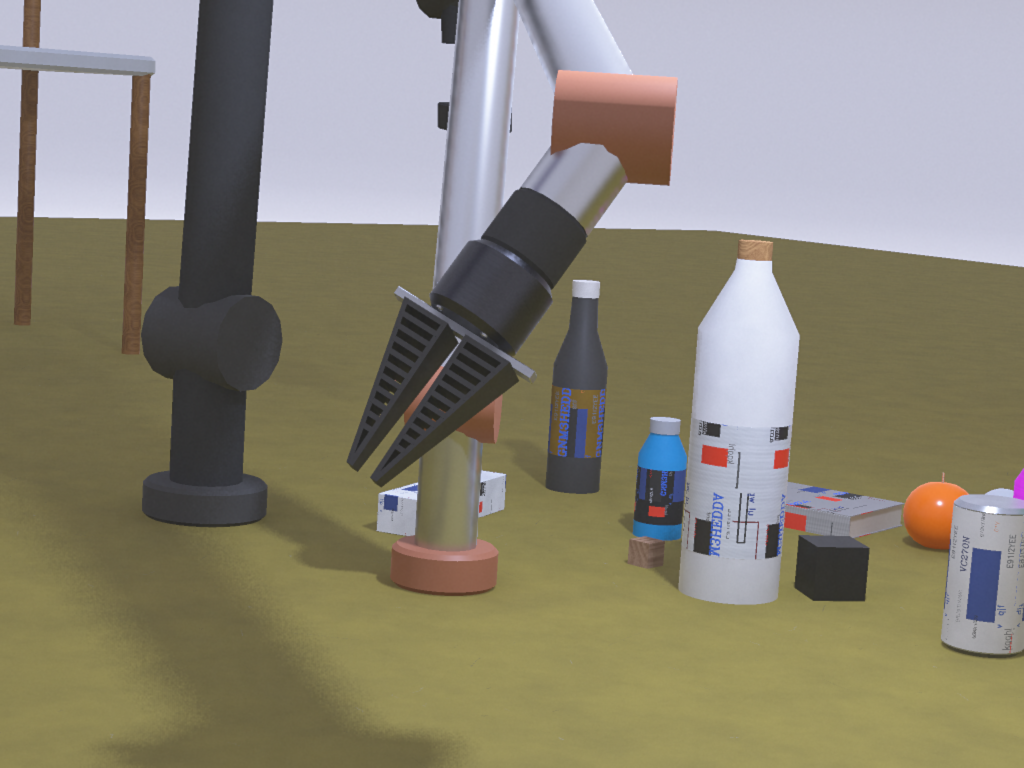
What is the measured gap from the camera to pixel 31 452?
2245 millimetres

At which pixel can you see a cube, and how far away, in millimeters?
(831, 568), 1770 millimeters

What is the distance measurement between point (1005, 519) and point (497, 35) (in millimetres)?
591

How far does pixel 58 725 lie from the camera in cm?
129.0

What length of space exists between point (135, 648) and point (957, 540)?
65.2 cm

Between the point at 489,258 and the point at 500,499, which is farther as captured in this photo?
the point at 500,499

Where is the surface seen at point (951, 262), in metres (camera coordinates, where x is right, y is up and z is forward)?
(1.530, 0.423, 7.014)

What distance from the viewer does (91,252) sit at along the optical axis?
16.599 ft

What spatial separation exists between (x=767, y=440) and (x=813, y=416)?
1.232 m

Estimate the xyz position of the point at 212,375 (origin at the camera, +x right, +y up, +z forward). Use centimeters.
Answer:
(-28.3, 0.8, 190.3)

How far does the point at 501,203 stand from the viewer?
1738mm

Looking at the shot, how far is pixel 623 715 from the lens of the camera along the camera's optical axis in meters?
1.391

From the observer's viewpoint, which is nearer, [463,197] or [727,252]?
[463,197]

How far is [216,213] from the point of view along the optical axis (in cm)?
189.9

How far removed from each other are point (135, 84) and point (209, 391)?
1288 mm

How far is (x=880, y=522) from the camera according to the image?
6.908 feet

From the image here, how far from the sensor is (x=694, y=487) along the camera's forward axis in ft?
5.740

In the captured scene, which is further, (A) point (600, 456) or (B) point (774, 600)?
(A) point (600, 456)
